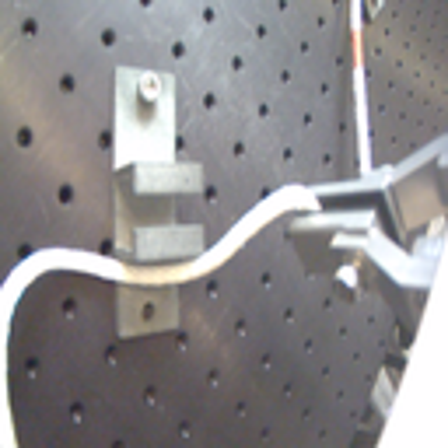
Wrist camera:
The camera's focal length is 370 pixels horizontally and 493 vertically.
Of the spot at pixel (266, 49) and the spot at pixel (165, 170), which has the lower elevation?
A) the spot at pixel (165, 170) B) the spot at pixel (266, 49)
B
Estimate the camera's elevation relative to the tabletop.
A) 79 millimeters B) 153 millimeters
B
